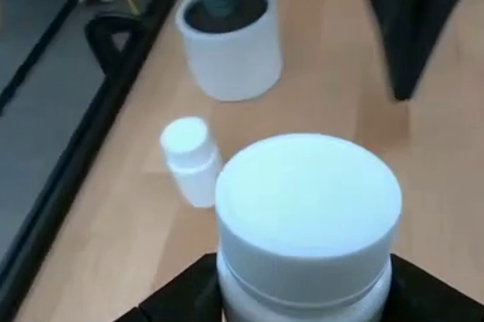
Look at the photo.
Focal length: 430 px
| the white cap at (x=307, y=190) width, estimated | 3.2 cm |
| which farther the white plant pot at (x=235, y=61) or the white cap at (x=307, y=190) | The white plant pot |
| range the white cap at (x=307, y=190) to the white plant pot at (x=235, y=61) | 32.8 cm |
